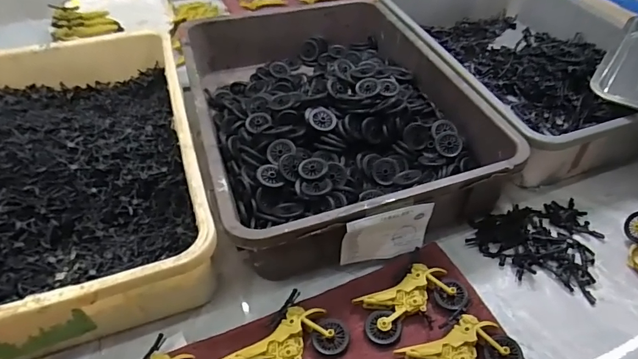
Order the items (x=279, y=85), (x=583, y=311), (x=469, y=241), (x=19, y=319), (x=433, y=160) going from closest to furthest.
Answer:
(x=19, y=319), (x=583, y=311), (x=469, y=241), (x=433, y=160), (x=279, y=85)

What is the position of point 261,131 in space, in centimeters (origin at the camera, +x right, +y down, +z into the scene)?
(-7.6, -6.6, 61.5)

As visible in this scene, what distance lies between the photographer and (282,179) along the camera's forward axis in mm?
556

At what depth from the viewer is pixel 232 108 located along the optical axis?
66.4cm

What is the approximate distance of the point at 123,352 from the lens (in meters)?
0.455

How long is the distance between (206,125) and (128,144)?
4.77 inches

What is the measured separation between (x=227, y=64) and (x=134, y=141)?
0.292 m

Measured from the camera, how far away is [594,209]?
1.771 feet

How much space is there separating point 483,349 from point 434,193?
6.61 inches

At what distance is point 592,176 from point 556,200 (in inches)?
3.18

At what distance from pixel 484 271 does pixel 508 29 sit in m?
0.649

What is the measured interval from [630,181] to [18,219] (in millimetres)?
782

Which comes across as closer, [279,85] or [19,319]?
[19,319]

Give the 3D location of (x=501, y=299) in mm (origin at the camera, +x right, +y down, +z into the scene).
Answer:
(205, 135, 459)

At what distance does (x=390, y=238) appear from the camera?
48.1 centimetres

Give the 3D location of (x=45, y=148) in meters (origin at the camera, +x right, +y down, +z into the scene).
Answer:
(-0.335, -0.037, 0.587)

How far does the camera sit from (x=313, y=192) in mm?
533

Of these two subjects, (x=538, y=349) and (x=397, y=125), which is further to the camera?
(x=397, y=125)

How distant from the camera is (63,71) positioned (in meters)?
0.770

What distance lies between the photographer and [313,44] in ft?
2.758

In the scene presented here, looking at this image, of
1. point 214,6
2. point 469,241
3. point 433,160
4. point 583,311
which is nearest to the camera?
point 583,311

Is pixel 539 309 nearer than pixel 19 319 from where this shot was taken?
No

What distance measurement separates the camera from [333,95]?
62.5 centimetres
